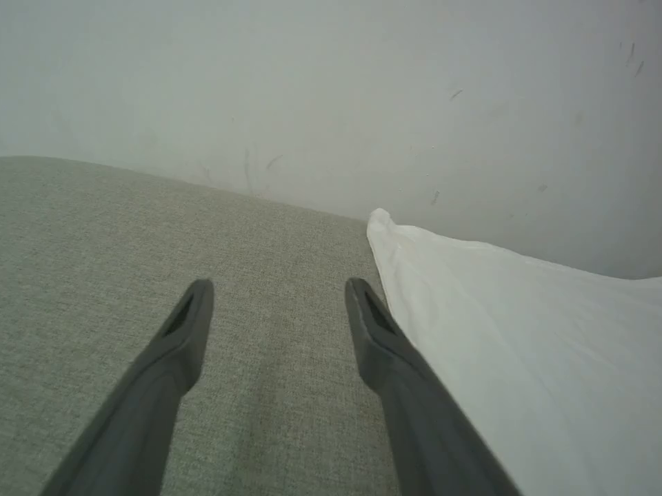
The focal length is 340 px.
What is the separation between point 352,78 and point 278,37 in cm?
9.9

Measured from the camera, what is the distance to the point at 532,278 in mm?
305

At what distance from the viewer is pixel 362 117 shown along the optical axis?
0.43 m

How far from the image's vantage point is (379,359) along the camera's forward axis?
79 millimetres

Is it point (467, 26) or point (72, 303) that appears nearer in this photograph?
point (72, 303)

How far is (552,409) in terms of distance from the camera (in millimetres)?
185

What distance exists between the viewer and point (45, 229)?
221mm

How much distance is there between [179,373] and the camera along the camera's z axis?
7.2 cm

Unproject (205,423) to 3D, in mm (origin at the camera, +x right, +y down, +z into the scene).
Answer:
(-53, 74, 139)

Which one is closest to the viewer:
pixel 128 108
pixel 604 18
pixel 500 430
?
pixel 500 430

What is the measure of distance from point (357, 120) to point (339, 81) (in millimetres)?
52

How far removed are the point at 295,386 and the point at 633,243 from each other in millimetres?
567

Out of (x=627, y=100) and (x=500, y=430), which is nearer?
(x=500, y=430)

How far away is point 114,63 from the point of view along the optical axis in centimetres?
40.1

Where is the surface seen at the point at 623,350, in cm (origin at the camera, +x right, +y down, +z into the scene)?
(19.6, 6.9, 24.4)

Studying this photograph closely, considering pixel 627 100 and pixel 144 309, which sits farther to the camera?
pixel 627 100

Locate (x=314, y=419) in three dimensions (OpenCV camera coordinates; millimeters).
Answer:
(-8, 76, 151)

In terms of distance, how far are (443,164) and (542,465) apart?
0.37 meters

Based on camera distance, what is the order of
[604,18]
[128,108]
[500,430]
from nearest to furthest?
[500,430], [604,18], [128,108]

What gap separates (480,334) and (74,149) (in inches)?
23.07

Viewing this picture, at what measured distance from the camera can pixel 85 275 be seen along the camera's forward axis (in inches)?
7.51

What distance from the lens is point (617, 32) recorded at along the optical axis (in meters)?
0.36

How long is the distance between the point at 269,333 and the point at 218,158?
35.9 centimetres
